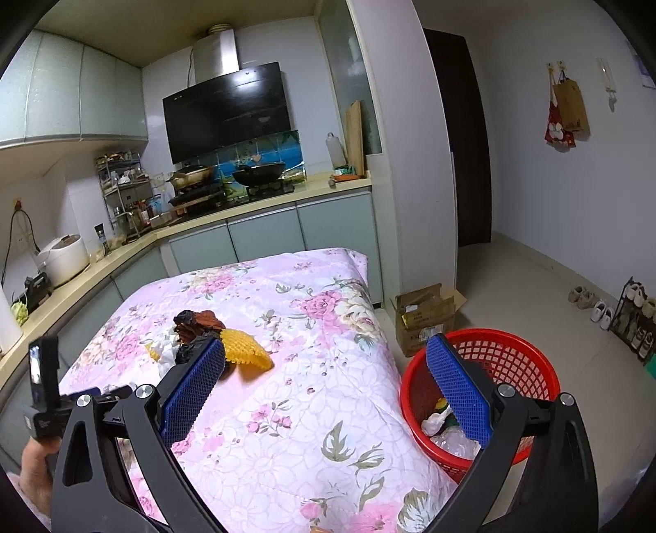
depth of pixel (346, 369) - 28 cm
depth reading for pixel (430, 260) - 110 cm
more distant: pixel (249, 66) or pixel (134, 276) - pixel (249, 66)
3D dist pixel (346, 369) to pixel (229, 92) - 172 cm
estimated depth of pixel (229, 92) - 125 cm
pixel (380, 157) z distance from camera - 97 cm
